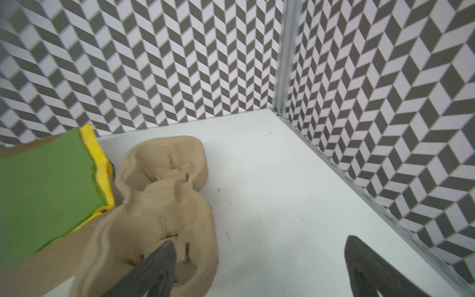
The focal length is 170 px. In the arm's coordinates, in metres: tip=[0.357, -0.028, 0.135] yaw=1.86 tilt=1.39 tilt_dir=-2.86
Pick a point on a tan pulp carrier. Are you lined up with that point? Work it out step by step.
Tan pulp carrier: at (164, 205)
Where the gripper would land if lowered vertically: below the image
Error right in the image: about -0.092 m
Error up in the image: about 0.068 m
Image right, in the arm's axes = (cos(yaw), sin(yaw)) = (cos(1.86), sin(1.86)) = (-0.285, 0.958)
Image up, in the arm's axes = (-sin(yaw), cos(yaw)) = (-0.958, -0.285)
Move = error right * image right + error up * image up = -0.092 * (-0.285, 0.958) + 0.068 * (-0.958, -0.285) = (-0.039, -0.108) m
Goal = tip + move = (0.357, -0.028) + (-0.039, -0.108) = (0.318, -0.136) m
Length of the move = sqrt((-0.039)^2 + (-0.108)^2) = 0.115 m
Lined up (within 0.02 m)? 0.115 >= 0.02, so no
